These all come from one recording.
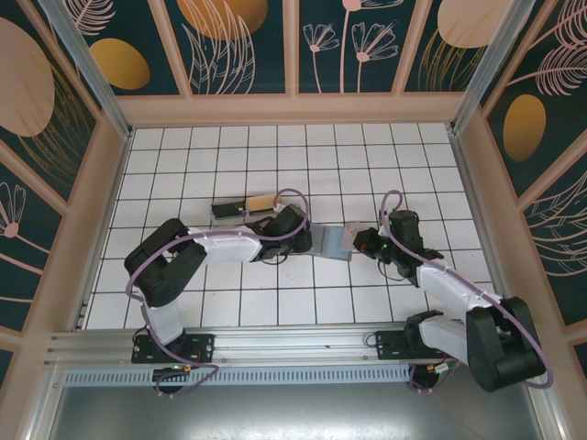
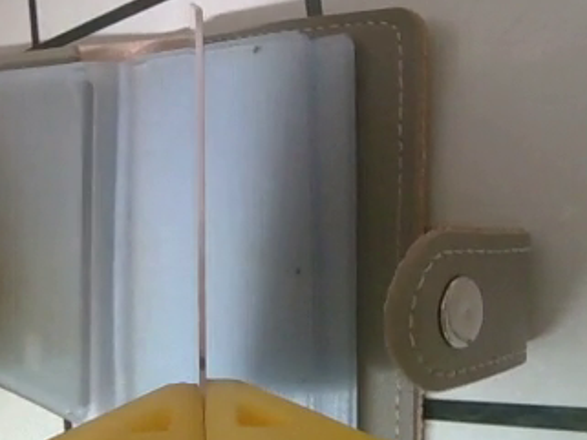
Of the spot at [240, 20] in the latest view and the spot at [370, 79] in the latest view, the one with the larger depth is the spot at [240, 20] in the latest view.
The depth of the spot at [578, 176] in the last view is 12.5 cm.
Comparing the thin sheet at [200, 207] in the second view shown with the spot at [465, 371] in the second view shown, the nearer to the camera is the spot at [465, 371] in the second view shown.
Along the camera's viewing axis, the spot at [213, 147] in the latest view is 15.6 cm out.
